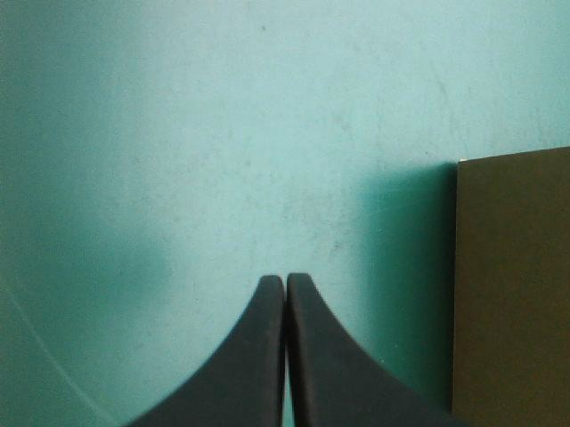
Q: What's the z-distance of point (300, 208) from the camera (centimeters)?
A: 27.6
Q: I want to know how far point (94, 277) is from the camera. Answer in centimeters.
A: 22.5
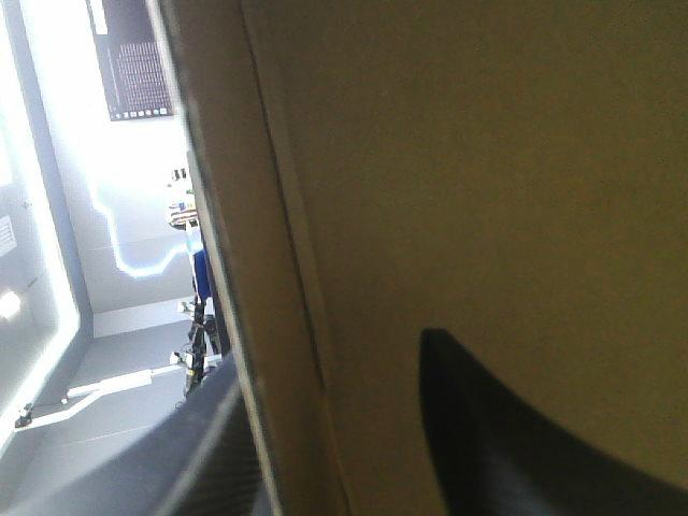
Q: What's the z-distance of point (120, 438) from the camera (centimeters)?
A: 329.4
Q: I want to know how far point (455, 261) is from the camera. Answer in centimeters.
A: 13.4
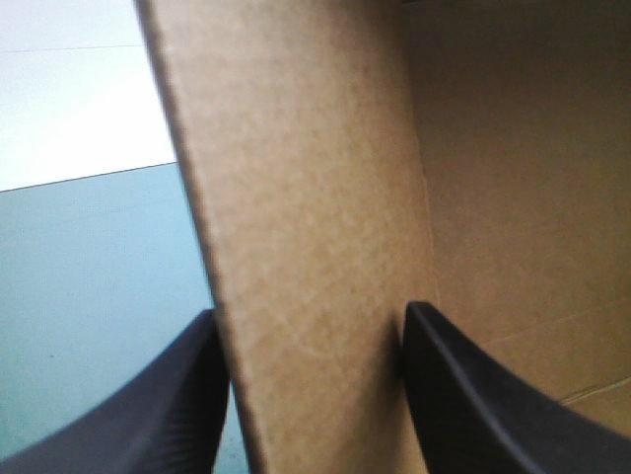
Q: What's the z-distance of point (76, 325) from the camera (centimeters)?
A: 39.1
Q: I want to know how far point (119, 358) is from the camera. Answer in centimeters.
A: 38.1
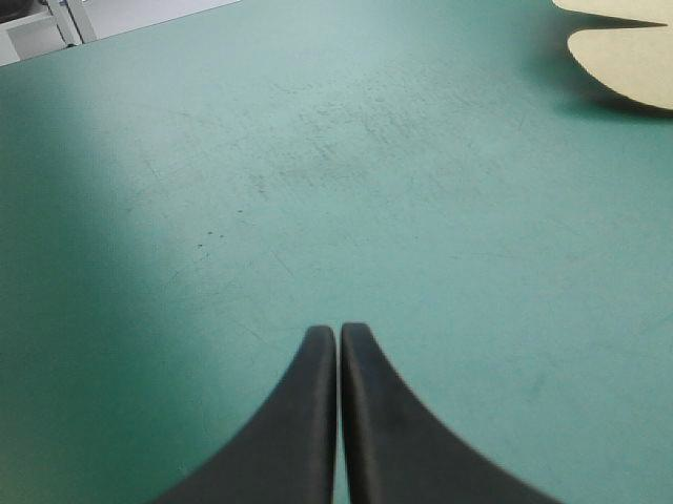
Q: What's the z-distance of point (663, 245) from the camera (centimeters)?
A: 34.4
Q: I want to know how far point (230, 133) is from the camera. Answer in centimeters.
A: 48.1
